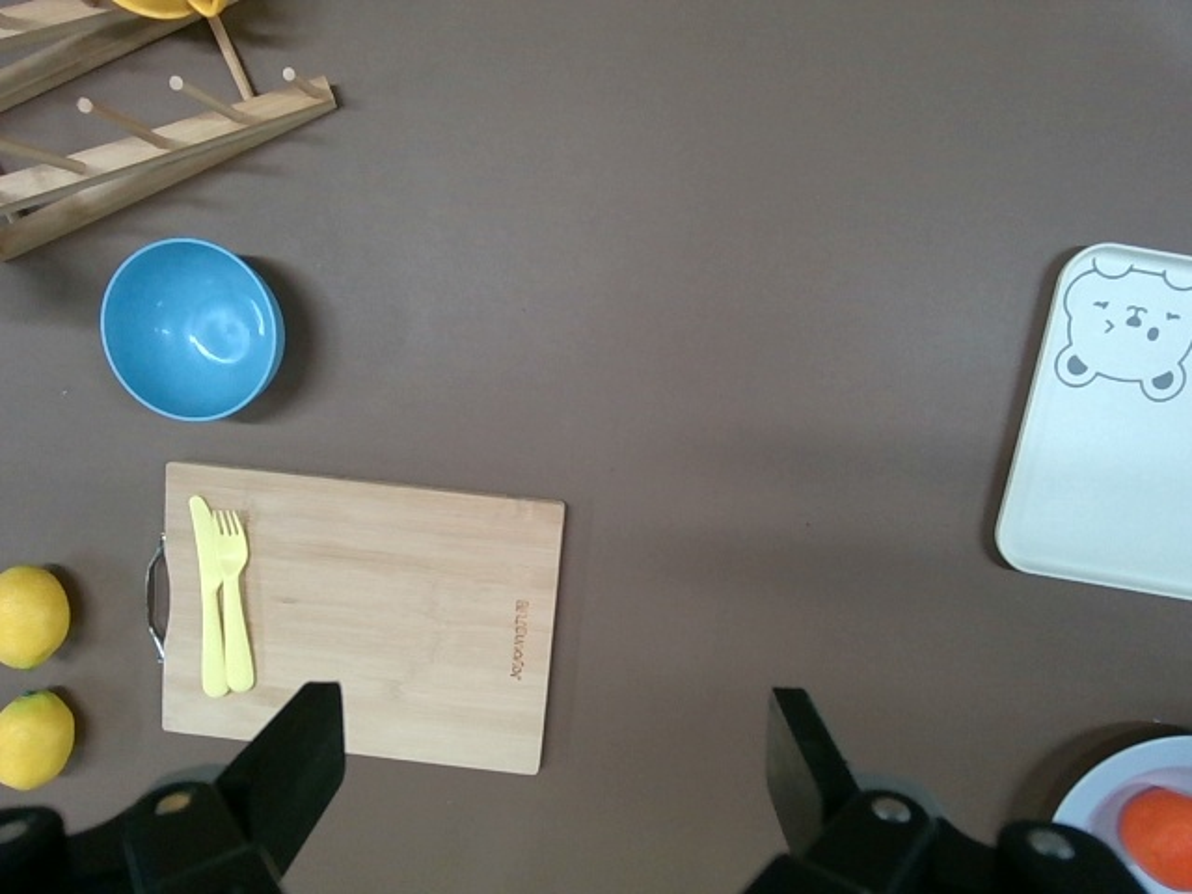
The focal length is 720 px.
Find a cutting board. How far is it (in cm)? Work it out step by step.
Pixel: (406, 595)
Opposite edges: (170, 599), (551, 638)
Size in the image = √((551 − 170)² + (638 − 599)²) = 383 px
True size ≈ 32.5 cm
Depth = focal length × true size ÷ size in the image = 720 × 32.5 ÷ 383 = 61.1 cm
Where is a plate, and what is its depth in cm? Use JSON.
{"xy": [1161, 762], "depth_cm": 59.1}
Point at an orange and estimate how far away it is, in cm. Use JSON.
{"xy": [1157, 818], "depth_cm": 58.3}
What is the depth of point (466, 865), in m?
0.64
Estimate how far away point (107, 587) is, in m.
0.62
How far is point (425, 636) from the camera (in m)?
0.60
